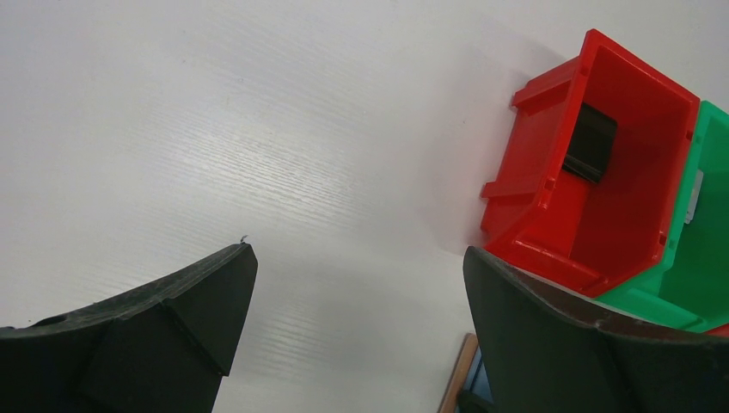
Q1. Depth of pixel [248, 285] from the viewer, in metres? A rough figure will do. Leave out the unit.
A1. 0.14

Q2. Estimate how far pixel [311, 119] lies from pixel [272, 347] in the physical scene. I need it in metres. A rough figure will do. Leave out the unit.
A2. 0.17

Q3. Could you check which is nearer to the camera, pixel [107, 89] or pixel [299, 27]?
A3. pixel [107, 89]

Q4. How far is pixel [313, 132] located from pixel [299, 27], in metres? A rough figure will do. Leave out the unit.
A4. 0.08

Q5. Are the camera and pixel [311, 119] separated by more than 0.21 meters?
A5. Yep

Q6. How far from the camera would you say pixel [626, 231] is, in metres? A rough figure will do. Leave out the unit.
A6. 0.31

